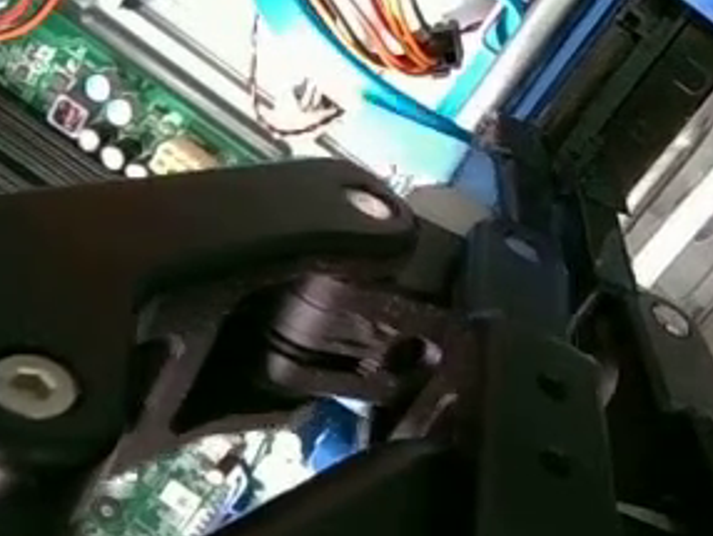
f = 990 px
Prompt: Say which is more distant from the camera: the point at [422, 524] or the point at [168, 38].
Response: point at [168, 38]

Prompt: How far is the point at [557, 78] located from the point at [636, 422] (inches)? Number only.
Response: 2.8

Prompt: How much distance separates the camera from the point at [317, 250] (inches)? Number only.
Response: 4.1

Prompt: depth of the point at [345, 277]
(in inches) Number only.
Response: 4.2

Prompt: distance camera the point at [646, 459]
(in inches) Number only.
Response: 4.1

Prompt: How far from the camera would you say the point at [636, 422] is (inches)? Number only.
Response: 4.3

